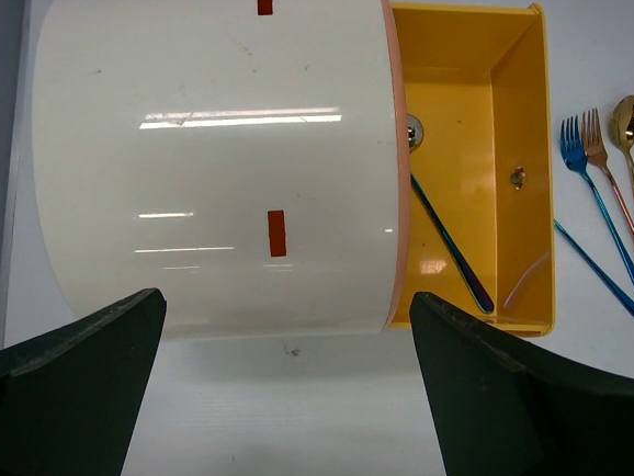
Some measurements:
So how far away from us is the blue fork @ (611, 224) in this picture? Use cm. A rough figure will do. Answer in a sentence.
Relative to the camera, the blue fork @ (611, 224) sits at a depth of 46 cm.
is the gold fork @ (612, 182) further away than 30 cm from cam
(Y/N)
Y
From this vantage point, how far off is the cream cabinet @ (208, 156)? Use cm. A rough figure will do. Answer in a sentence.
The depth of the cream cabinet @ (208, 156) is 19 cm.
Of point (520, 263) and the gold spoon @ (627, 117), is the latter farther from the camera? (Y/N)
Y
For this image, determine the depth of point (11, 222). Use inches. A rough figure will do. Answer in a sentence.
Point (11, 222) has a depth from the camera of 17 in.
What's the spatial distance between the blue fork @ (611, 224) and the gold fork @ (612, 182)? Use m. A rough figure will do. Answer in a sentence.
The distance of the blue fork @ (611, 224) from the gold fork @ (612, 182) is about 0.04 m.
